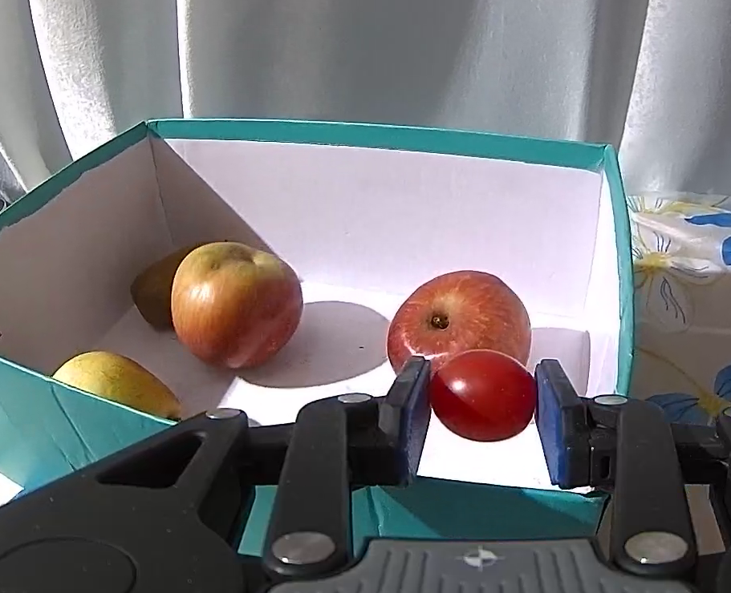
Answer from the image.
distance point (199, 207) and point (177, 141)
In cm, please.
4.7 cm
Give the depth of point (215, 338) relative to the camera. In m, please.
0.290 m
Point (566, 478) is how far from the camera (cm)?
9.6 cm
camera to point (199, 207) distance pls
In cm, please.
38.1 cm
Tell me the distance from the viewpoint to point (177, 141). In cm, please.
35.6 cm
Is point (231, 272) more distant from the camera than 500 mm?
nope
